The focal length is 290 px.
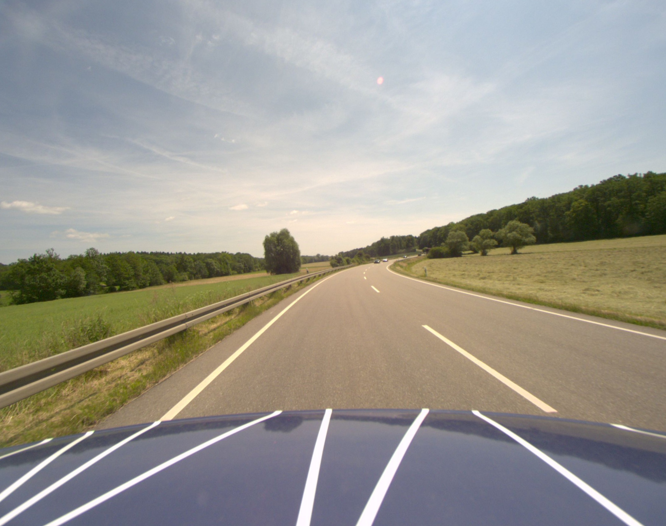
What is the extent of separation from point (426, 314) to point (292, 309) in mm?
4682

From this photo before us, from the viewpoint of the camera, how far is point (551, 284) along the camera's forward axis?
844 inches

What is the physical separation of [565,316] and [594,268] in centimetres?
3016

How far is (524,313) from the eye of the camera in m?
8.74

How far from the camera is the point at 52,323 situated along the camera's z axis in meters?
17.1

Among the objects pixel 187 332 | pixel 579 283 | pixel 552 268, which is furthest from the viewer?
pixel 552 268

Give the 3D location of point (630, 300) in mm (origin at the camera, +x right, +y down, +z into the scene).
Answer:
(13923, 1750, 13541)

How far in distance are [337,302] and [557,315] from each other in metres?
7.38

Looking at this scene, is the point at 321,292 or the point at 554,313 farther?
the point at 321,292

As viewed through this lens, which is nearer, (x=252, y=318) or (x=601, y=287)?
(x=252, y=318)

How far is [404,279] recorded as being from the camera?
2588 cm

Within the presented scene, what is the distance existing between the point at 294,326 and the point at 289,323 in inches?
16.3

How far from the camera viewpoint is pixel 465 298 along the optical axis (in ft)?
40.5

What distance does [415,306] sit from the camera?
34.9 feet

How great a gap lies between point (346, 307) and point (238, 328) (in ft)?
14.8

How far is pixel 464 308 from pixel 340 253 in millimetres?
69949

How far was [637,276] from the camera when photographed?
822 inches

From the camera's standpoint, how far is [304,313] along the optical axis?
9719 mm

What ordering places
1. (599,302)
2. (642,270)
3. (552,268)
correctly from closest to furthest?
(599,302) < (642,270) < (552,268)

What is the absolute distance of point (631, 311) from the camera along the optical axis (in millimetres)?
11204

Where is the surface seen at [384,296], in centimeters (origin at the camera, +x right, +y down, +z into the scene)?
(248, 162, 1393)

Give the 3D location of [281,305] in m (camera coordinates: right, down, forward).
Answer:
(-2.11, 1.74, 11.61)
